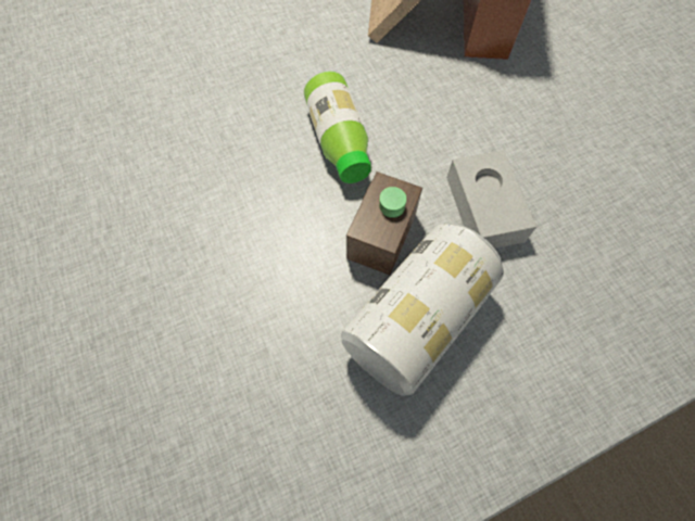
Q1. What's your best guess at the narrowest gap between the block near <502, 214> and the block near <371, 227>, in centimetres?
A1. roughly 3.9 cm

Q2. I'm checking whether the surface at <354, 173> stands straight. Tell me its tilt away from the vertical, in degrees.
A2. roughly 0 deg

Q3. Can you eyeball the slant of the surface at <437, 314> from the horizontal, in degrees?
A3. roughly 24 deg

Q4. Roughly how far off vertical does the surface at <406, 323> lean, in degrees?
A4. roughly 86 deg

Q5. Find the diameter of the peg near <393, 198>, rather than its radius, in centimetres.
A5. roughly 2.1 cm

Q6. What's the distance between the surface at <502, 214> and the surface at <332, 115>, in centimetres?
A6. roughly 17.1 cm

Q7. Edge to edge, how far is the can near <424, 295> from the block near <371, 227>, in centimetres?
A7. roughly 0.8 cm

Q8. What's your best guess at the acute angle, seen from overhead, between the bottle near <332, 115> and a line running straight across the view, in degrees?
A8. roughly 73 deg

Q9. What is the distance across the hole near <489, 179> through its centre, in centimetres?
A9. roughly 2.4 cm

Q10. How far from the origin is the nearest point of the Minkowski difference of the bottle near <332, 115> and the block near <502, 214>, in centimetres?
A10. roughly 7.1 cm

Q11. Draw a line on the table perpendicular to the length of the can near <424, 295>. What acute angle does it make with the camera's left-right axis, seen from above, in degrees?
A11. roughly 41 deg

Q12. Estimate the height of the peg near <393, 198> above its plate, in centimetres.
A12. roughly 1.2 cm

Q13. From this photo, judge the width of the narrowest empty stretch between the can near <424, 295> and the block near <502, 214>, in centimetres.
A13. roughly 1.9 cm

